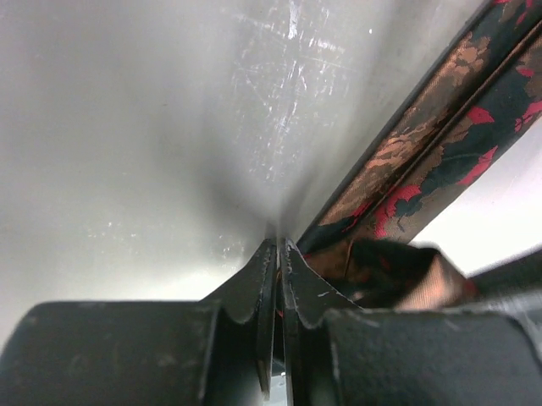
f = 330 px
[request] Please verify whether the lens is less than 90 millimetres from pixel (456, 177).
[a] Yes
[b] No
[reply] b
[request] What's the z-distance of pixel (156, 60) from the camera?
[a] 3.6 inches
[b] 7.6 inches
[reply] a
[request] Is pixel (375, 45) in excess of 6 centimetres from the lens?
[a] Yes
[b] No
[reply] a
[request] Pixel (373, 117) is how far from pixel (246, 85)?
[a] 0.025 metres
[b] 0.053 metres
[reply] b
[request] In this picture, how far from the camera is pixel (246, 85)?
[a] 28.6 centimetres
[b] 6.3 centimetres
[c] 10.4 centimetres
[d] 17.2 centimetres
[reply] c
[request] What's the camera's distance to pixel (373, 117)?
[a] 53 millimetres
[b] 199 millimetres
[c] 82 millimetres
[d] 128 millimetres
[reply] d
